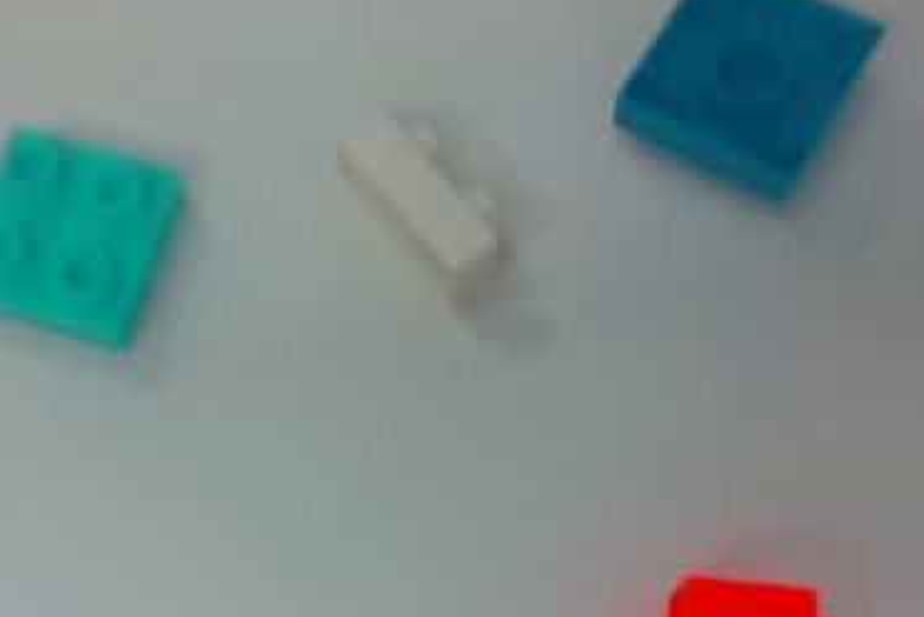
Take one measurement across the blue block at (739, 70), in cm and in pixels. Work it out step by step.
Physical size ≈ 3.1 cm
Edges: (662, 32), (834, 118)
Size in the image = √((834 - 662)² + (118 - 32)²) = 192 px
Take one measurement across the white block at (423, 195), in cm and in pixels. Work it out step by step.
Physical size ≈ 3.3 cm
Edges: (363, 128), (492, 273)
Size in the image = √((492 - 363)² + (273 - 128)²) = 194 px
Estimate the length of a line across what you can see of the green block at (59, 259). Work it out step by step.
Physical size ≈ 3.2 cm
Edges: (39, 322), (96, 149)
Size in the image = √((96 - 39)² + (322 - 149)²) = 182 px
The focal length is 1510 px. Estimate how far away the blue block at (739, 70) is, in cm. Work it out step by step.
Depth = focal length × physical size / size in the image = 1510 × 3.1 / 192 = 24.4 cm
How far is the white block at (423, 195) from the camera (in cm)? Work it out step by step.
Depth = focal length × physical size / size in the image = 1510 × 3.3 / 194 = 25.7 cm
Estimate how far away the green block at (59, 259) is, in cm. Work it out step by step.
Depth = focal length × physical size / size in the image = 1510 × 3.2 / 182 = 26.5 cm
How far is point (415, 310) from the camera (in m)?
0.253
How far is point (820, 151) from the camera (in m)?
0.253
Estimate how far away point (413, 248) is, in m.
0.255
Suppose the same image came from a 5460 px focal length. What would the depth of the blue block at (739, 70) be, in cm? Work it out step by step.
Depth = focal length × physical size / size in the image = 5460 × 3.1 / 192 = 88.2 cm
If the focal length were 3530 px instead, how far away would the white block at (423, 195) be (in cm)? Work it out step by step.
Depth = focal length × physical size / size in the image = 3530 × 3.3 / 194 = 60.0 cm
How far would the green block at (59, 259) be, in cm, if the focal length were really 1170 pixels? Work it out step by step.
Depth = focal length × physical size / size in the image = 1170 × 3.2 / 182 = 20.6 cm
